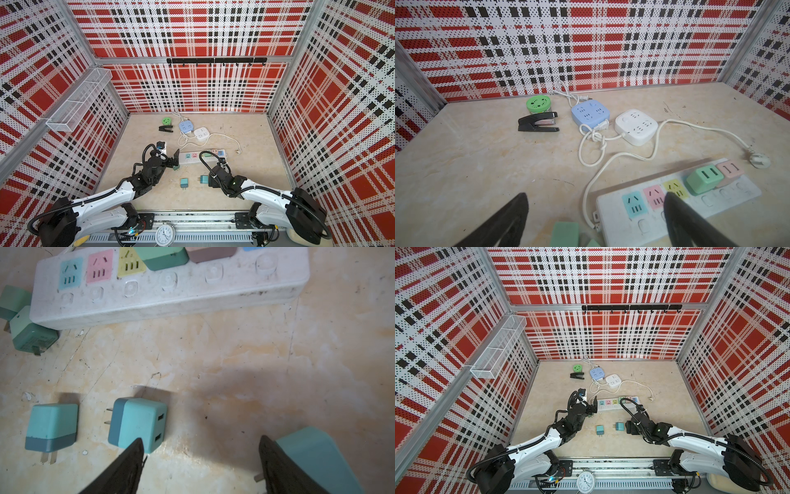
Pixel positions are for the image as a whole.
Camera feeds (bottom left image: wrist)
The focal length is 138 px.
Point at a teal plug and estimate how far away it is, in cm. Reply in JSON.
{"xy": [139, 424], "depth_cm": 12.5}
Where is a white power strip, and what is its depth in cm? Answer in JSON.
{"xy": [171, 295], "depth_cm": 12.8}
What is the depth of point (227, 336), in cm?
14.1
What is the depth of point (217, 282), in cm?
11.8
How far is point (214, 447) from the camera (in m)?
0.132
